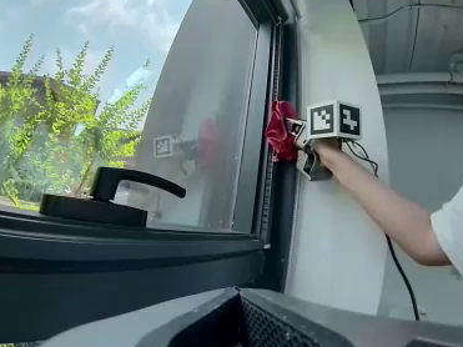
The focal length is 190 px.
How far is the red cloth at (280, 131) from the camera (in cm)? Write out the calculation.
True size ≈ 14.5 cm
Endpoints: (280, 101), (280, 160)
Size in the image = 160 - 101 = 59 px
Depth = focal length × true size / size in the image = 190 × 14.5 / 59 = 46.7 cm
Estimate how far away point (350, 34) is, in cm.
44.2
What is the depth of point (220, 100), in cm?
45.6
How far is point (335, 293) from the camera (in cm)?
37.1
